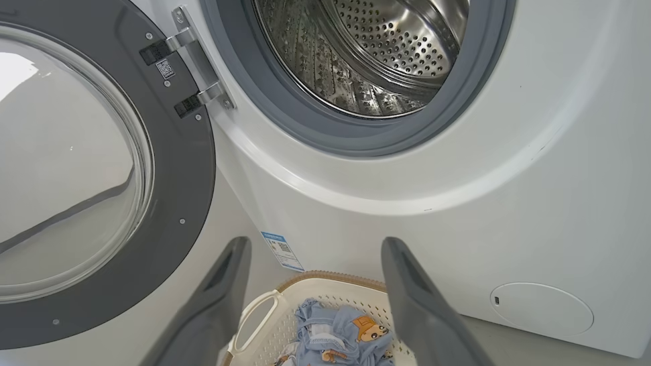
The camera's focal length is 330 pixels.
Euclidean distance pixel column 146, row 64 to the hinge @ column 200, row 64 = 0.066 m
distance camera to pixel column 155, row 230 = 0.422 m
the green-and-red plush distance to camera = green-and-red plush not found
